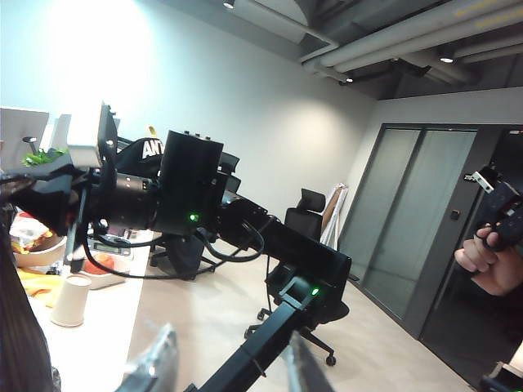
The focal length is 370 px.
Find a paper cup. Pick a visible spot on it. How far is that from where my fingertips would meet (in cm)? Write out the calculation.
Where the fingertips would meet: at (232, 345), depth ≈ 9.5 cm
Paper cup: at (69, 302), depth ≈ 82.4 cm
Forward = object depth - fingertip depth = 82.4 - 9.5 = 72.9 cm
Right of the fingertips ≈ -42.9 cm
Down from the fingertips ≈ 19.4 cm
Total distance = sqrt(forward^2 + right^2 + down^2) = sqrt(72.9^2 + (-42.9)^2 + 19.4^2) = 86.8 cm
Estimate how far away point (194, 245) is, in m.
3.071
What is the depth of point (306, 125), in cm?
502.8
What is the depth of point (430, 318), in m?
3.662
